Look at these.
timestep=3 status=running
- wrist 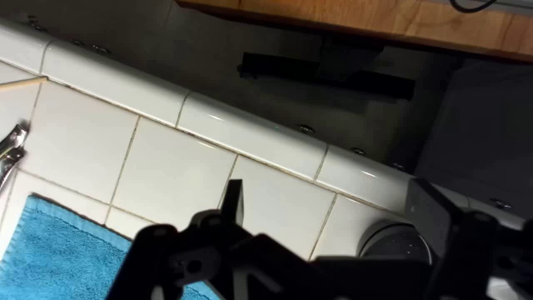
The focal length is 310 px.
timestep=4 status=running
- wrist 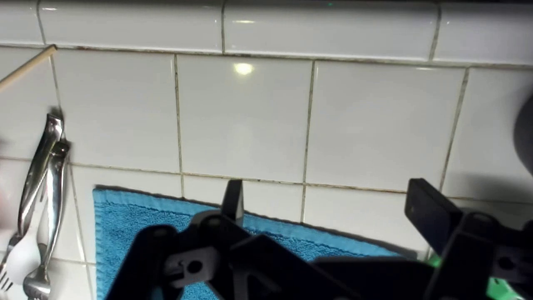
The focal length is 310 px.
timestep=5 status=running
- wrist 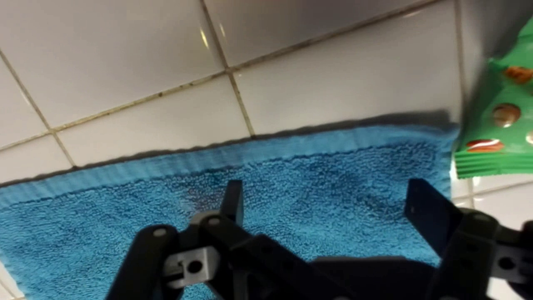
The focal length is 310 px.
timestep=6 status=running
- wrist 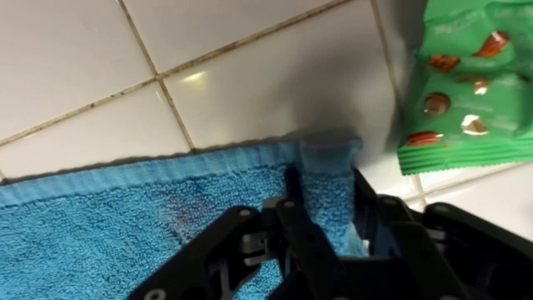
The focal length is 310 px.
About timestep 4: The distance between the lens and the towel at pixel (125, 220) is 30.2 centimetres.
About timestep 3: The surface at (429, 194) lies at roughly 13.7 centimetres from the camera.
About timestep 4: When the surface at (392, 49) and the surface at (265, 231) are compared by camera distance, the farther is the surface at (265, 231).
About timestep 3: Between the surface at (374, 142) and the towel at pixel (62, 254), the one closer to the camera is the towel at pixel (62, 254).
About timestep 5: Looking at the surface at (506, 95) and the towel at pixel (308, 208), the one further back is the towel at pixel (308, 208).
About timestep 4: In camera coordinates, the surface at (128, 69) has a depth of 25.8 centimetres.
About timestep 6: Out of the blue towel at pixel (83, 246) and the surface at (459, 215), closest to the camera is the surface at (459, 215).
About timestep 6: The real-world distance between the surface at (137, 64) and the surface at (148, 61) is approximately 0.6 centimetres.
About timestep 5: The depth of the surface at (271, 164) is 17.8 centimetres.
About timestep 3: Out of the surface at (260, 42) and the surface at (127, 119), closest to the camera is the surface at (127, 119).
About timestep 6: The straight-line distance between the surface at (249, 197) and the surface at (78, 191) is 9.9 centimetres.
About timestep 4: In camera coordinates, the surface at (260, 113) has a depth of 25.2 centimetres.
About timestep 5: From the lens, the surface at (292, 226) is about 19.5 centimetres away.
